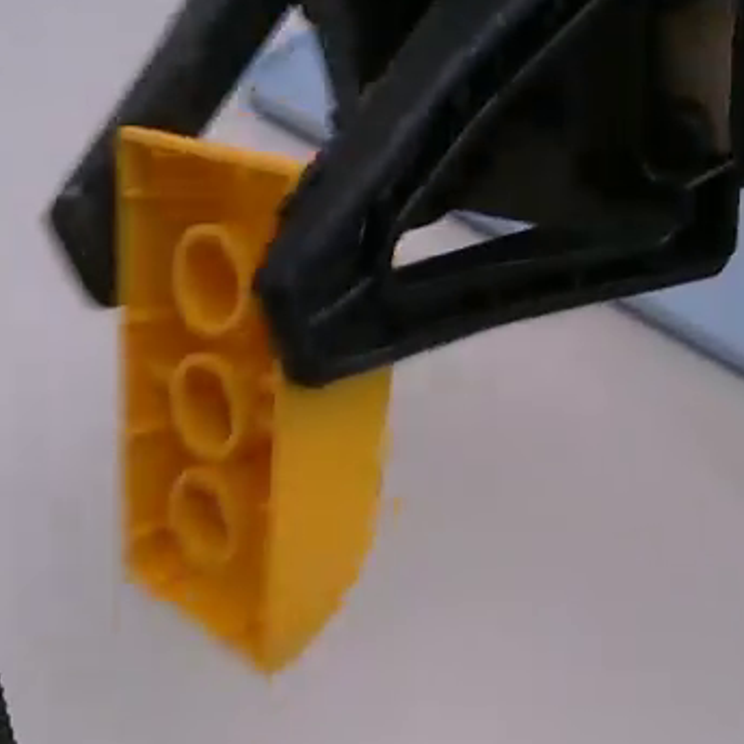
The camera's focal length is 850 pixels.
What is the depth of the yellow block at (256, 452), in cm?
9.1
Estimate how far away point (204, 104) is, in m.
0.11
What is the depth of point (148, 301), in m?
0.10
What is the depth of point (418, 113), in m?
0.09
